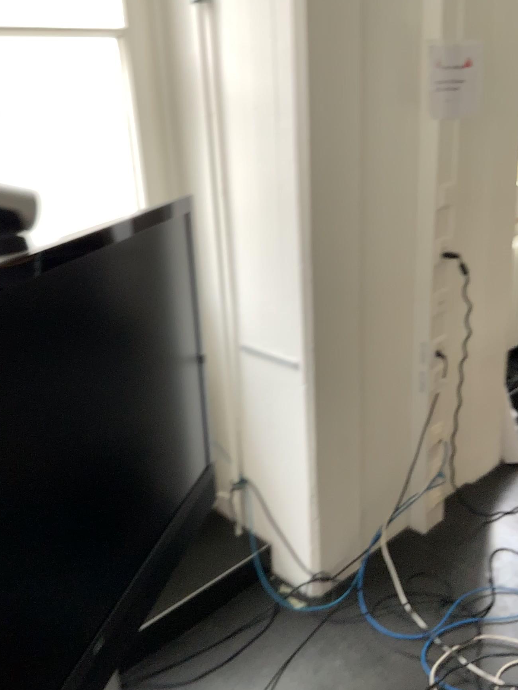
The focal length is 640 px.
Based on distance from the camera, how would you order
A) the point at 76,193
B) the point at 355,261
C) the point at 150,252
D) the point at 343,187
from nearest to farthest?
the point at 150,252 → the point at 343,187 → the point at 355,261 → the point at 76,193

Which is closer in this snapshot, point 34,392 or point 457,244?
point 34,392

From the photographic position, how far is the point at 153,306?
138 cm

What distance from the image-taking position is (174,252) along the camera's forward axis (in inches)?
58.2

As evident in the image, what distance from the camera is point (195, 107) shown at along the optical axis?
1.91 metres

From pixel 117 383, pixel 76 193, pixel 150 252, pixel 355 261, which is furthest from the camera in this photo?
pixel 76 193

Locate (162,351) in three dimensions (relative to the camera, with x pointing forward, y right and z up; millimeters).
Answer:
(1444, -218, -14)

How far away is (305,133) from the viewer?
1678 millimetres

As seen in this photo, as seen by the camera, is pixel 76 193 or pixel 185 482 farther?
pixel 76 193

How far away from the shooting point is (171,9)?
6.18ft

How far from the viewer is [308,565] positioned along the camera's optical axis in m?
2.19

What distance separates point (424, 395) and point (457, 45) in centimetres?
116

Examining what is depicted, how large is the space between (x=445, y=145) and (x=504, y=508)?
4.77 ft

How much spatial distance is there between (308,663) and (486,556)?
2.66 ft

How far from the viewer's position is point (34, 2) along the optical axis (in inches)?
68.1

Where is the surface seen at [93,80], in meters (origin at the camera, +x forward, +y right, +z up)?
(2.08, -0.54, 0.87)

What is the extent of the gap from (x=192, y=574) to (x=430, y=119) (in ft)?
5.38

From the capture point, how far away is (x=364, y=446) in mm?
2261

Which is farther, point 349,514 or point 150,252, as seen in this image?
point 349,514

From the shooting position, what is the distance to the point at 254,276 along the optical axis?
196 centimetres

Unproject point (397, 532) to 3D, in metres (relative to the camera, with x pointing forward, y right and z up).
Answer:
(2.48, 0.53, -0.72)

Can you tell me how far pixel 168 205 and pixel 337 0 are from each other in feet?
2.44

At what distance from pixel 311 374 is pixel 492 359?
1.10 meters
